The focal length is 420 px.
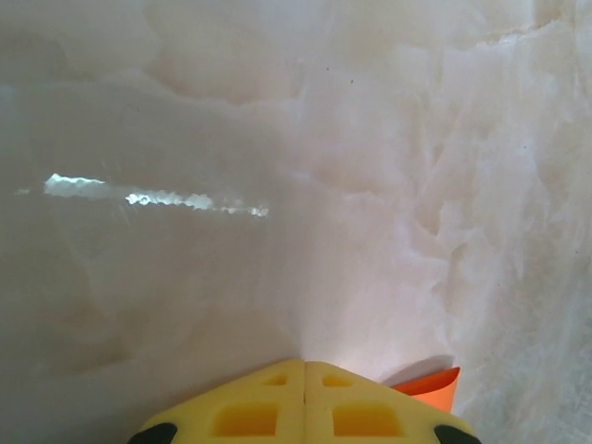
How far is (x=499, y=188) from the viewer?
0.444ft

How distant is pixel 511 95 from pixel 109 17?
11.8 cm

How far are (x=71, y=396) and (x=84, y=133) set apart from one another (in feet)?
0.129

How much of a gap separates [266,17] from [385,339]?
3.29 inches

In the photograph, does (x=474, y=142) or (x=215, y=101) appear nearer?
(x=215, y=101)

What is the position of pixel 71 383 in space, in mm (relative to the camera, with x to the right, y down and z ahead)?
(-34, 24, 63)

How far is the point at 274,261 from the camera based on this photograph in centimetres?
8.2

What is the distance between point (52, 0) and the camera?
0.052 m

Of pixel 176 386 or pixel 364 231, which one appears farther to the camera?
pixel 364 231

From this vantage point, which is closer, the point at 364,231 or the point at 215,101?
the point at 215,101

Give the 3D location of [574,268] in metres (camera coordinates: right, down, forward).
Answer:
(0.138, 0.023, 0.203)

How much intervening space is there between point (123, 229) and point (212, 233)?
15 mm

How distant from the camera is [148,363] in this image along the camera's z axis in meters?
0.070

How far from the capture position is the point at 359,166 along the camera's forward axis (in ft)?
0.302

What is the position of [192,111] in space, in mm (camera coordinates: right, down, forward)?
(-16, -17, 66)

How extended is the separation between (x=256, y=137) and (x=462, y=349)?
0.111 m

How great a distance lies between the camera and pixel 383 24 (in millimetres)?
88

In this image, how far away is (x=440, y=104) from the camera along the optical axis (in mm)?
106

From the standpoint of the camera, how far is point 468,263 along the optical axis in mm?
133

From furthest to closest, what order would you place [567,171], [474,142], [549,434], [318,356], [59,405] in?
[549,434]
[567,171]
[474,142]
[318,356]
[59,405]

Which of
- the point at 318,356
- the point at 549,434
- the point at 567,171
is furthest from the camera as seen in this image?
the point at 549,434

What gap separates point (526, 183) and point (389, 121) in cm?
8.2

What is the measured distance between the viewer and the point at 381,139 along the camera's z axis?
0.311ft
